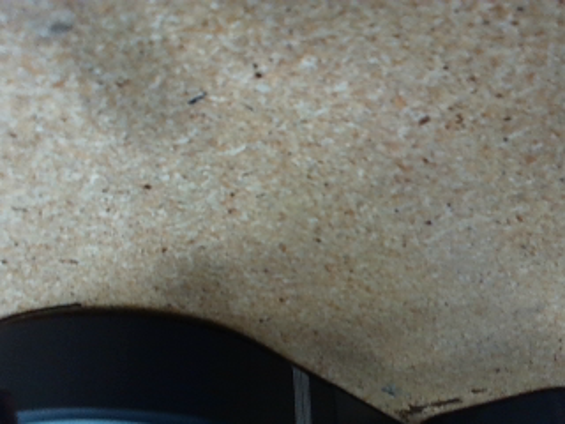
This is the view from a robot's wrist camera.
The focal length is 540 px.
(1) Give the depth of the surface at <366, 287> relative to the camera.
a: 3.5 centimetres b: 7.3 centimetres c: 15.5 centimetres d: 1.6 centimetres
Solution: c: 15.5 centimetres
(2) What is the distance between the camera and the surface at <256, 299>?
a: 15.7 centimetres b: 8.9 centimetres c: 2.8 centimetres d: 5.0 centimetres
Solution: a: 15.7 centimetres
(3) Need the farther of the surface at <454, 170> and the surface at <274, 306> from the camera.
a: the surface at <454, 170> b: the surface at <274, 306>
Solution: b: the surface at <274, 306>
(4) What's the depth of the surface at <170, 30> in this frame?
a: 4.0 centimetres b: 8.8 centimetres c: 19.0 centimetres d: 41.2 centimetres
Solution: b: 8.8 centimetres
(5) Find the distance between the surface at <279, 99> and the camera.
a: 10.0 centimetres b: 4.8 centimetres
Solution: a: 10.0 centimetres
(6) Find the depth of the surface at <248, 396>.
a: 5.5 centimetres b: 16.1 centimetres c: 9.4 centimetres
Solution: b: 16.1 centimetres
(7) Let me check the distance from the surface at <279, 99> to the surface at <454, 170>.
a: 19.8 centimetres b: 42.5 centimetres c: 9.3 centimetres d: 4.3 centimetres
Solution: d: 4.3 centimetres
